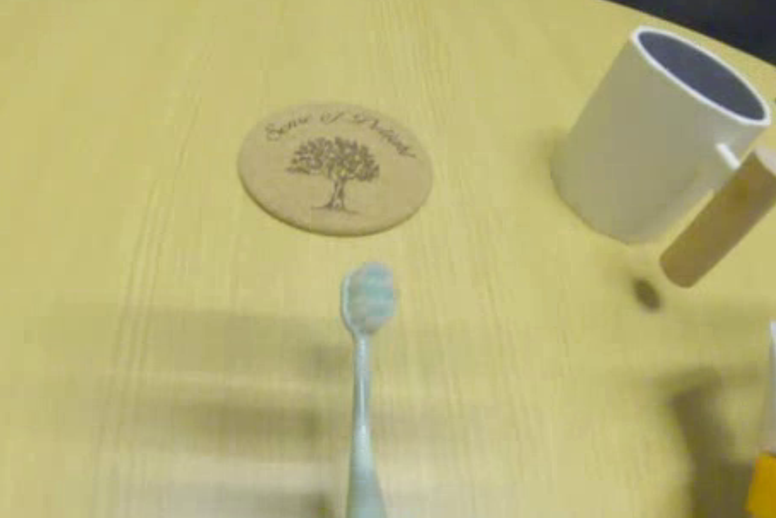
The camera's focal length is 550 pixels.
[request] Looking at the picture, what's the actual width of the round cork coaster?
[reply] About 9.7 cm.
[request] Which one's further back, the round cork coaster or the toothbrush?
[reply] The round cork coaster.
